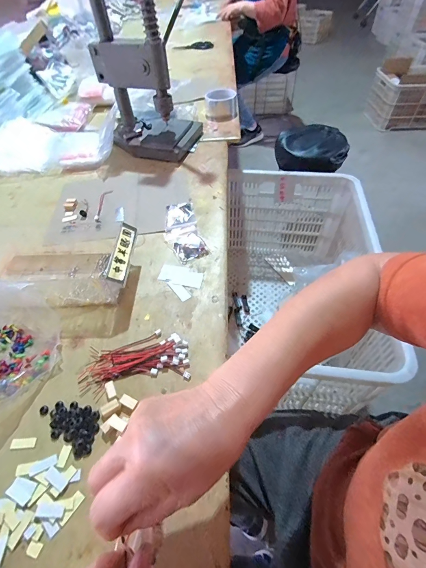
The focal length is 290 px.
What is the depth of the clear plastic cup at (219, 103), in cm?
84.8
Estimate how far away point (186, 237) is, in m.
0.527
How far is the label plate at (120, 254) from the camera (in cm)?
43.3
